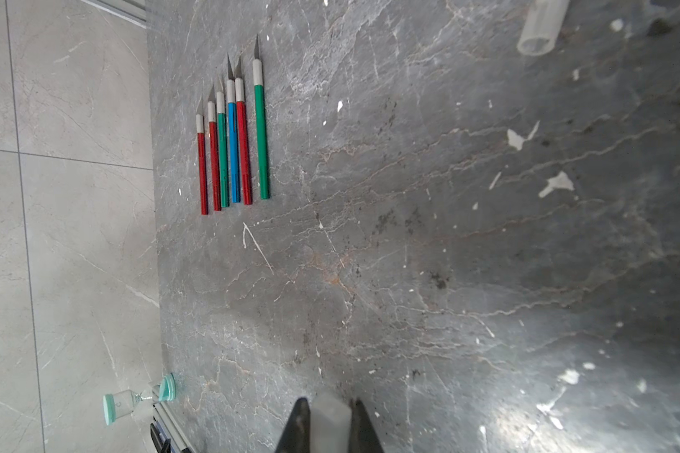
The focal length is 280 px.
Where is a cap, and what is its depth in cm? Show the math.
Pixel: (539, 26)
Opposite edges: (525, 20), (559, 32)
Apparent size = sqrt((559 - 525)**2 + (32 - 20)**2) = 36 px
Physical size ~ 1.4 cm
Depth = focal length * physical size / apparent size = 280 * 1.4 / 36 = 10.9 cm
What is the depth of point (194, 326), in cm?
41.5
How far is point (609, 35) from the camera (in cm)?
10.0
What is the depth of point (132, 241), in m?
0.582
